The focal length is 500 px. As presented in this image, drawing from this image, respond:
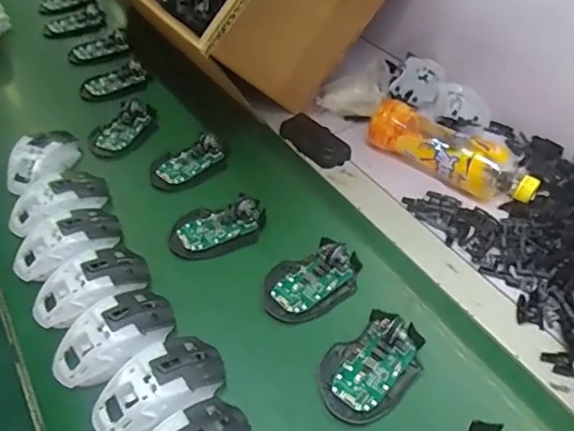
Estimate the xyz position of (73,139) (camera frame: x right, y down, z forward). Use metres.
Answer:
(-0.290, -0.104, 0.668)

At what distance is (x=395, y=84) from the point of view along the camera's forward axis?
78.1cm

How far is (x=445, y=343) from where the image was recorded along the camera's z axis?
0.50 m

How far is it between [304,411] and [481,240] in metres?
0.29

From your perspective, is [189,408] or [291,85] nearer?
[189,408]

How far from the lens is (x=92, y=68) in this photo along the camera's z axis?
807mm

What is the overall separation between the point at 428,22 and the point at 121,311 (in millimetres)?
630

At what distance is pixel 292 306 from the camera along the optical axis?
51.5 cm

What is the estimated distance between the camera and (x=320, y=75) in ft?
2.41

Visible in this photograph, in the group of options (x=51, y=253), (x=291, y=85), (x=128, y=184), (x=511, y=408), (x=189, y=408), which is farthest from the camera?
(x=291, y=85)

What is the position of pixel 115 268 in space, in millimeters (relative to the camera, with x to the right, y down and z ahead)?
(-178, 55, 512)

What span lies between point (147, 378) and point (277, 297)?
155 mm

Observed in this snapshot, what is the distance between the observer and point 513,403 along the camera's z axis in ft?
1.53

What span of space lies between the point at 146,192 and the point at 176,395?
11.45 inches

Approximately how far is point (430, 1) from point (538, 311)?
0.49 metres

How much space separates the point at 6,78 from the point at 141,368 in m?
0.64

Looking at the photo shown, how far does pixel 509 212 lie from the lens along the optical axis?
0.64m

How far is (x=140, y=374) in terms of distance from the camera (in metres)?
0.43

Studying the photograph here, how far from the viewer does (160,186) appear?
63.4 cm

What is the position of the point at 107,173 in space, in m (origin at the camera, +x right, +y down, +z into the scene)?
(-0.230, -0.054, 0.634)

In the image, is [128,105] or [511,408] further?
[128,105]

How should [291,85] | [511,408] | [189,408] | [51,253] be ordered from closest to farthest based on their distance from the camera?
[189,408] → [511,408] → [51,253] → [291,85]

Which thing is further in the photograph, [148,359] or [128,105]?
[128,105]
